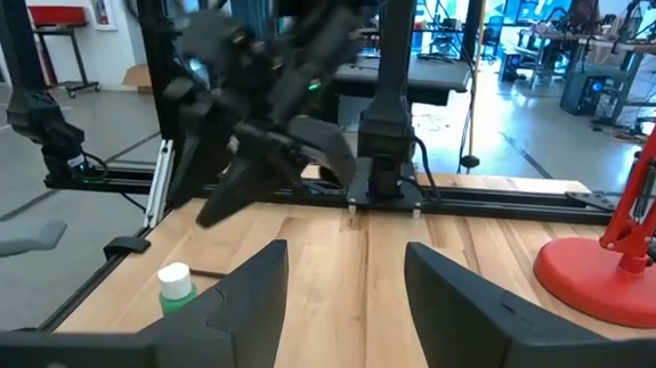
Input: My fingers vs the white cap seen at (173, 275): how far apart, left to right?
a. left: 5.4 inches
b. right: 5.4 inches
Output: a. left: 5.4 inches
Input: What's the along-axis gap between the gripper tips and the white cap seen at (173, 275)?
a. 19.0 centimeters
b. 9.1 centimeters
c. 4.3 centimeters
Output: a. 19.0 centimeters
